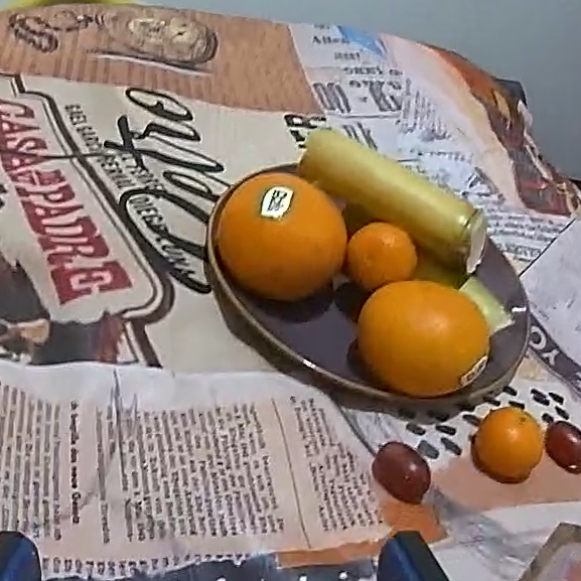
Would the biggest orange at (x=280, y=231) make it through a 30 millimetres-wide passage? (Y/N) N.
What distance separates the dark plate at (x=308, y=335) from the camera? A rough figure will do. 308 millimetres.
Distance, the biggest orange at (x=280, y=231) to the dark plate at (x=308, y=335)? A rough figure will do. 56 millimetres.
